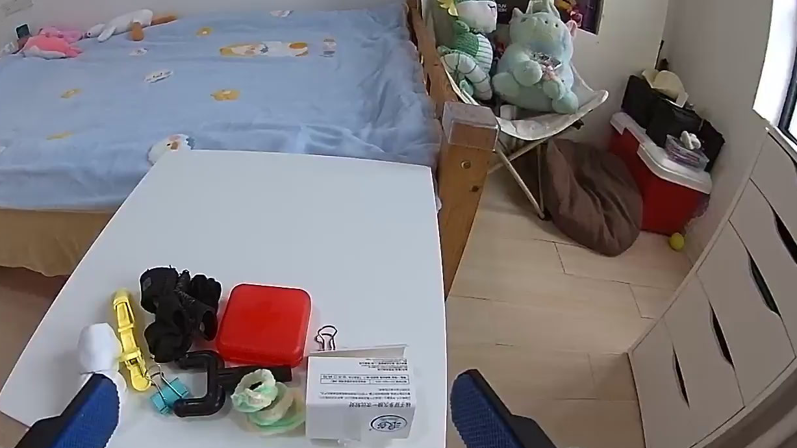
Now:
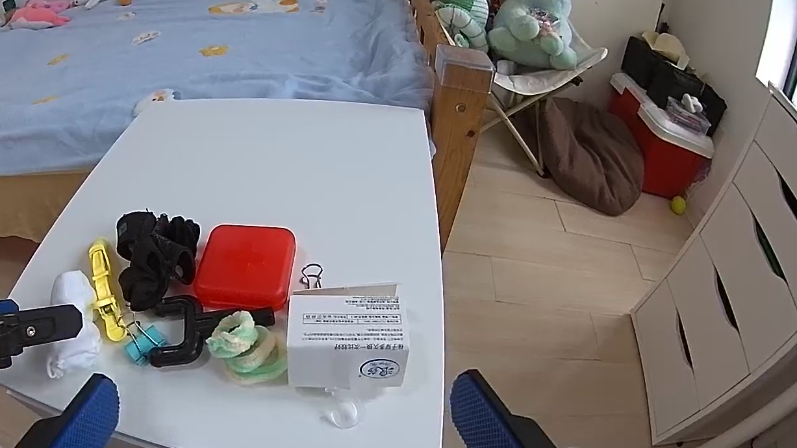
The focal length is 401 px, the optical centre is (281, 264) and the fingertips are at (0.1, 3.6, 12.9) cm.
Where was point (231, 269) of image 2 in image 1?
[251, 327]
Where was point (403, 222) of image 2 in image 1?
[411, 283]
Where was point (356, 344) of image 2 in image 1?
[368, 402]
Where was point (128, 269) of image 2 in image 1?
[154, 324]
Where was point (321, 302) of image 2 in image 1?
[337, 364]
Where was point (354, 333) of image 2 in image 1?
[367, 393]
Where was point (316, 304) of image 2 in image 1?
[332, 366]
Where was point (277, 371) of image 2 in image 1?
[294, 424]
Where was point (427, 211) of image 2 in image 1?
[432, 272]
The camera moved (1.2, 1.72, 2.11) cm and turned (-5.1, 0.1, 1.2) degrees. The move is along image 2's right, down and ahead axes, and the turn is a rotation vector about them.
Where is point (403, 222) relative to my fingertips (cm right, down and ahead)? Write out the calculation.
Match in image 1: (411, 283)
Lens distortion: too large to triangulate
Depth ≈ 30.4 cm
Right of the camera ≈ 9.6 cm
Down from the camera ≈ -3.3 cm
Offset = (right, down, depth) - fingertips = (9.6, -3.3, 30.4) - (0.1, 3.6, 12.9) = (9.5, -6.9, 17.5) cm
Is that point where the fingertips would close? no
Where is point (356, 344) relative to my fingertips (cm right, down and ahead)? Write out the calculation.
Match in image 1: (368, 402)
Lens distortion: too large to triangulate
Depth ≈ 19.9 cm
Right of the camera ≈ 3.8 cm
Down from the camera ≈ 4.1 cm
Offset = (right, down, depth) - fingertips = (3.8, 4.1, 19.9) - (0.1, 3.6, 12.9) = (3.7, 0.5, 7.0) cm
Is that point where the fingertips would close? no
